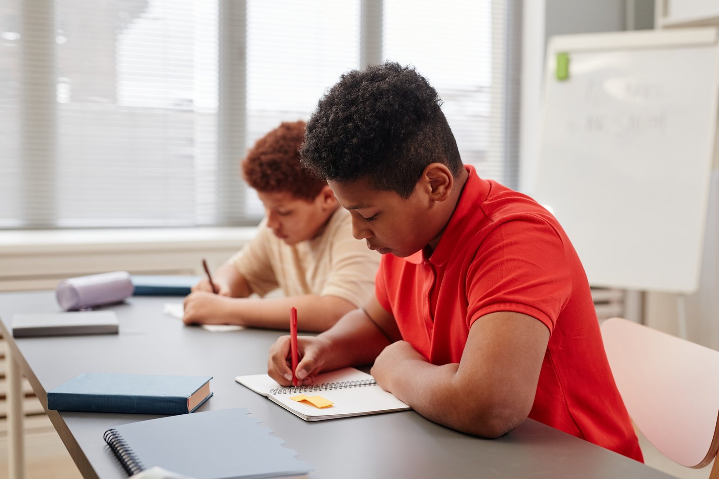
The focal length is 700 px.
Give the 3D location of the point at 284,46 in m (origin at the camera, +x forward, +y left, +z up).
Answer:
(3.14, 0.34, 0.87)

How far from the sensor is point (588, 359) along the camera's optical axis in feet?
3.32

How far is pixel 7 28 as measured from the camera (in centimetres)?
270

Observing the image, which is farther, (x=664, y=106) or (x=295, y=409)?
(x=664, y=106)

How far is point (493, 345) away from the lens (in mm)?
866

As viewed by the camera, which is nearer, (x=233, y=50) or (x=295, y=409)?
(x=295, y=409)

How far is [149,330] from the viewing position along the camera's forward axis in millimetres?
1559

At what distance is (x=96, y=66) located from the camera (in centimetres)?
283

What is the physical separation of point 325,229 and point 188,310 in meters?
0.42

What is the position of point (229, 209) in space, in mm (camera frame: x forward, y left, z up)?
(3102, 579, 135)

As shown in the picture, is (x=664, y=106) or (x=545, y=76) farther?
(x=545, y=76)

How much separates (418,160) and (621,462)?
1.51ft

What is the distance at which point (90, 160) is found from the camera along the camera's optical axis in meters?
2.87

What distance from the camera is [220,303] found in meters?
1.62

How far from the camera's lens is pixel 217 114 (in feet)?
10.0

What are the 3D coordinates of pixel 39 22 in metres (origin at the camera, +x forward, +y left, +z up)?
(2.74, 1.26, 0.85)

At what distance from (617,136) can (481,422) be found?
229 centimetres

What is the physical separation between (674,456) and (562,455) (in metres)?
0.52

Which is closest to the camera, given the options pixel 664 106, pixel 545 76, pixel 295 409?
pixel 295 409

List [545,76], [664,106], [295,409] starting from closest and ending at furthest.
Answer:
[295,409] → [664,106] → [545,76]

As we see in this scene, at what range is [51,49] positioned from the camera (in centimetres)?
276

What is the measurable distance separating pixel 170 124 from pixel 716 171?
2.34m

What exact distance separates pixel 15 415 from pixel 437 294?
125 centimetres
